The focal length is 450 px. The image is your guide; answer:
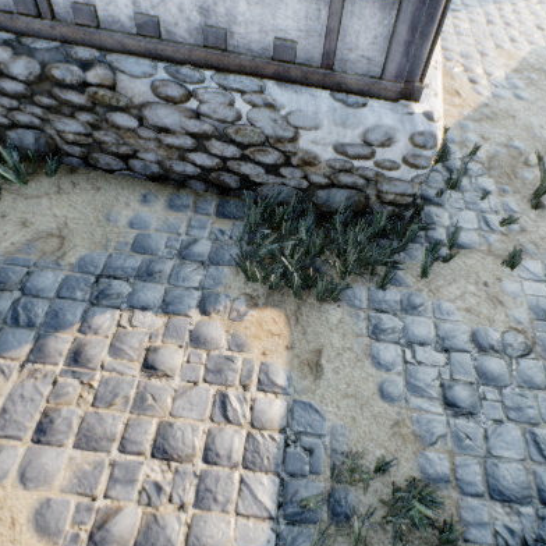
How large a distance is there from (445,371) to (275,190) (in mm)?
1920

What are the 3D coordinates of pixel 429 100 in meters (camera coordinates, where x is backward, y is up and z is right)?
(-3.25, 1.21, 1.12)

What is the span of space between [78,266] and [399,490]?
269 centimetres

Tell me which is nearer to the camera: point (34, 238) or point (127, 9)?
point (127, 9)

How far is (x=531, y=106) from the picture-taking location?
17.2ft

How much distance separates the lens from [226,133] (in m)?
3.49

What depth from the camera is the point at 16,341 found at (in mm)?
2970

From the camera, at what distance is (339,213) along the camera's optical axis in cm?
373

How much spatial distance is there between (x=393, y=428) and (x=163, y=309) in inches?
69.2

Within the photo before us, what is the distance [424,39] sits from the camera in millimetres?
2914

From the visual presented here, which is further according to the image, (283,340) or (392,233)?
(392,233)

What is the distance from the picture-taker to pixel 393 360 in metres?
3.04

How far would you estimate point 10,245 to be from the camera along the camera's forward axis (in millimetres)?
3481

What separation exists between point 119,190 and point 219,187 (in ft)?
2.83

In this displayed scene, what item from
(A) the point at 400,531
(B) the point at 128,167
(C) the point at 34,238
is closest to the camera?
(A) the point at 400,531

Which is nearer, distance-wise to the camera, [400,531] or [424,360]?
[400,531]

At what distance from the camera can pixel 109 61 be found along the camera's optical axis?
333 cm

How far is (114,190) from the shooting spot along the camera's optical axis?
12.9 ft

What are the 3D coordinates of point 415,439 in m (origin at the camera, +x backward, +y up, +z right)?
(-2.69, -1.05, 0.90)

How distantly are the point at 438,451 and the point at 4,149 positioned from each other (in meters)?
4.06

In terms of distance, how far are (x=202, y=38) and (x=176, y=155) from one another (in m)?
0.90

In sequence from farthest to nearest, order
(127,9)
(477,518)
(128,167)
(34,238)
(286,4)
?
(128,167), (34,238), (127,9), (286,4), (477,518)

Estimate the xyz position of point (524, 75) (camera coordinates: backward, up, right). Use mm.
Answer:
(-5688, 2443, 3156)
